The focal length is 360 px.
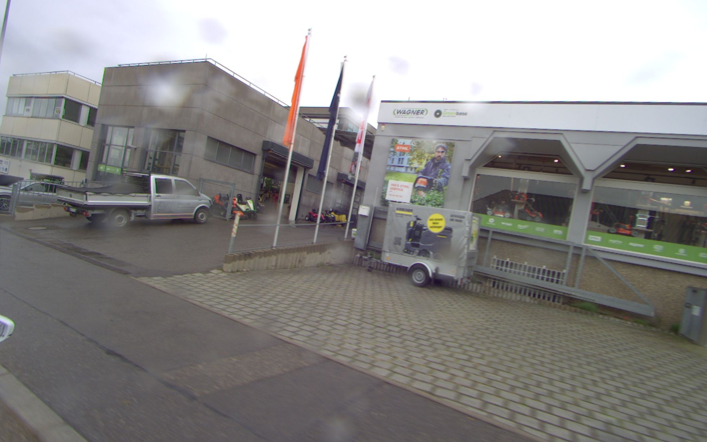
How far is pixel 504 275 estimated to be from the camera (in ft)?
38.8

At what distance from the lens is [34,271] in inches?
251

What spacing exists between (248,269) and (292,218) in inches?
712

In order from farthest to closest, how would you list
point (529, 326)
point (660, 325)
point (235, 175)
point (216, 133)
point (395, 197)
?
1. point (235, 175)
2. point (216, 133)
3. point (395, 197)
4. point (660, 325)
5. point (529, 326)

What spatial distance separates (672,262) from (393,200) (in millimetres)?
8508

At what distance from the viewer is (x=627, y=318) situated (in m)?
10.1

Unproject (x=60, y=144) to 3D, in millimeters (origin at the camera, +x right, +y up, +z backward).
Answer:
(-21226, 5962, -26194)

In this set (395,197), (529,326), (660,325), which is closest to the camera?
(529,326)

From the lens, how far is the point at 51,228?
484 inches

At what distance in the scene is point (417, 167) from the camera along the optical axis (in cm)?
1363

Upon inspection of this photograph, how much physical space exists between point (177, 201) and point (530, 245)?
523 inches

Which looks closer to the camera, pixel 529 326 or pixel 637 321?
pixel 529 326

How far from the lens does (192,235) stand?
1304 centimetres

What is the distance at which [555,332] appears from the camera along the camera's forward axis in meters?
7.41

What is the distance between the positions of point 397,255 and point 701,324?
24.2ft

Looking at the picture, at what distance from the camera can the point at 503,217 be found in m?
12.5

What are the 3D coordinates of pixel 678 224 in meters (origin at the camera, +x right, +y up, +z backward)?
(12.19, 0.24, -13.68)

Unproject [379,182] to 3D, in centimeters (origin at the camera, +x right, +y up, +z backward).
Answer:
(97, 184, -1440)

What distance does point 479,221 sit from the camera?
11.5 m

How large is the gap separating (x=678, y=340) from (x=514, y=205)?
322 inches

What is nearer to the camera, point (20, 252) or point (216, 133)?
point (20, 252)

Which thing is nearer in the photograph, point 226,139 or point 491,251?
point 491,251

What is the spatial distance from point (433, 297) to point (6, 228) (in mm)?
13650
